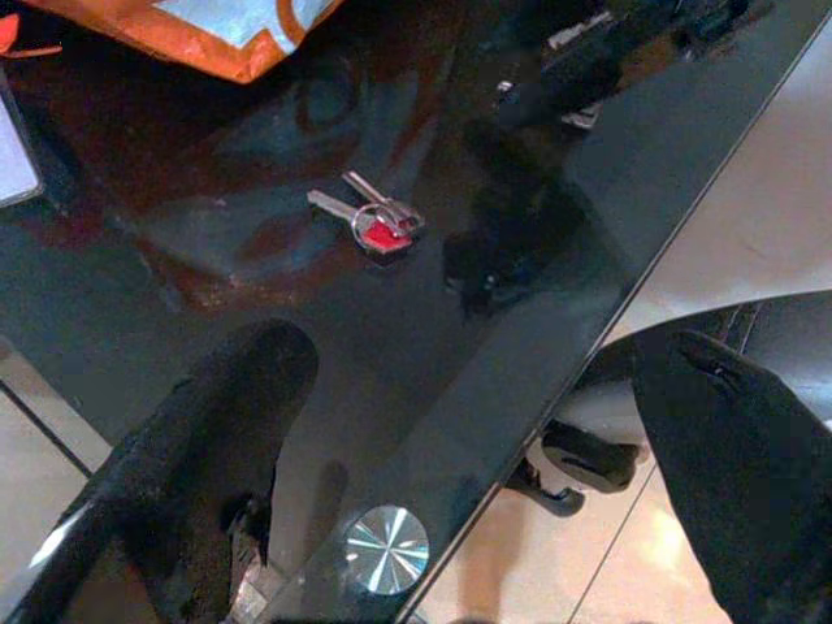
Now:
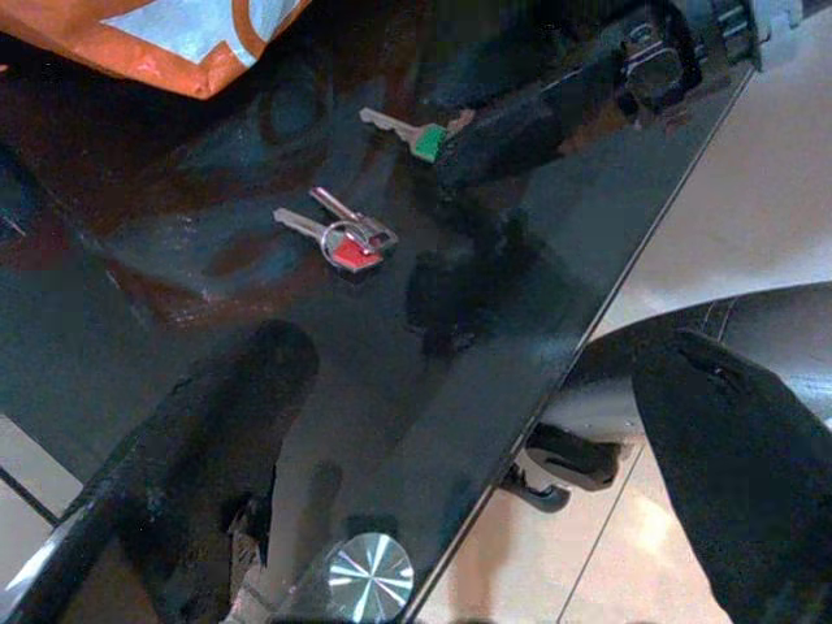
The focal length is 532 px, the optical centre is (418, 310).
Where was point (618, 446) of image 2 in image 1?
[635, 448]
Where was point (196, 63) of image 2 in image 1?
[239, 48]
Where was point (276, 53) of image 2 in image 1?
[315, 41]
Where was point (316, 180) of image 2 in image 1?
[349, 164]
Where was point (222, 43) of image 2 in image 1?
[265, 29]
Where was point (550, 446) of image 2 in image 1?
[567, 446]
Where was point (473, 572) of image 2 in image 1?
[482, 574]
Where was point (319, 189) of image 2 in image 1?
[351, 173]
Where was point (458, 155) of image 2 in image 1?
moved
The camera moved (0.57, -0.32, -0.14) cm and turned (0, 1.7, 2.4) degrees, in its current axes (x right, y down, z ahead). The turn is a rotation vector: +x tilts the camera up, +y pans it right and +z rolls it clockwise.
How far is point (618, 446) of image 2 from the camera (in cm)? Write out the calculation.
Match in image 1: (635, 448)
Lens distortion: small
Without the rotation = (635, 448) rotated by (0, -1.7, -2.4) degrees = (622, 438)
Parallax in y = 438 - 446 = -8 px, too small to triangulate
Depth ~ 47.0 cm
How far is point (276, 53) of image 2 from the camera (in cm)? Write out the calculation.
Match in image 1: (315, 41)
Lens distortion: small
Without the rotation = (315, 41) rotated by (0, -1.7, -2.4) degrees = (287, 44)
Parallax in x = 287 - 276 = 11 px
Pixels from centre = 287 - 418 = -131 px
Depth = (focal length * move right - pixels from centre * move ahead) / parallax = (532 * 0.57 - (-131) * (-0.14)) / 11 = (303.24 - 18.34) / 11 = 284.9 / 11 = 25.9 cm
